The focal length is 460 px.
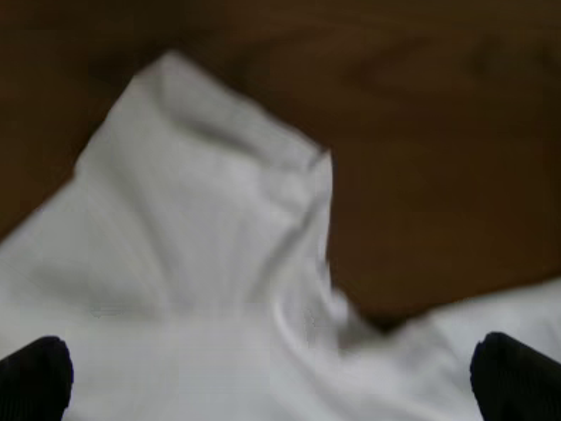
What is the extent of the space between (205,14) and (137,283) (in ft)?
0.676

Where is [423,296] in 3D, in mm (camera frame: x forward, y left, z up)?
(377, -116, -69)

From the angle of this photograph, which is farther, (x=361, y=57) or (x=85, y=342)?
(x=361, y=57)

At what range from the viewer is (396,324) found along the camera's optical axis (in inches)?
14.32

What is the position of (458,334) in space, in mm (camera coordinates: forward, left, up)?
(382, -145, -102)

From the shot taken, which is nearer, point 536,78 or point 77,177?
point 77,177

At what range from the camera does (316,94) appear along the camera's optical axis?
372 mm

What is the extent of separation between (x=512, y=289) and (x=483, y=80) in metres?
0.197

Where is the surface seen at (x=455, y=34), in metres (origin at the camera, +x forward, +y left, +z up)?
(0.437, -0.167, 0.168)

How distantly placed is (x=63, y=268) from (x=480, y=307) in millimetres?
327

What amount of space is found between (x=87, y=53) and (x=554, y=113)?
0.441m

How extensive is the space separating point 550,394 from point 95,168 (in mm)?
287

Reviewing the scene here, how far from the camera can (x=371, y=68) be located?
395 mm

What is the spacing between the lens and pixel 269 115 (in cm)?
35.4

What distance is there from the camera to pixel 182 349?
0.304m

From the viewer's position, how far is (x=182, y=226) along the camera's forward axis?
12.45 inches

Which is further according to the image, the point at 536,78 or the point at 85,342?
the point at 536,78

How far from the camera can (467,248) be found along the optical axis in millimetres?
401

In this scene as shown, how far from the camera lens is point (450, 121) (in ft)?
1.369

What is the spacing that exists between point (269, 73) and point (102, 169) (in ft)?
0.482

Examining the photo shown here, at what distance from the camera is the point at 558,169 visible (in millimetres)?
456

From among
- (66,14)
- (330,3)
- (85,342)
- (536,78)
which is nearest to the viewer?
(85,342)

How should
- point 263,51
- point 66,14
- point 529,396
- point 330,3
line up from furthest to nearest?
point 330,3
point 263,51
point 66,14
point 529,396
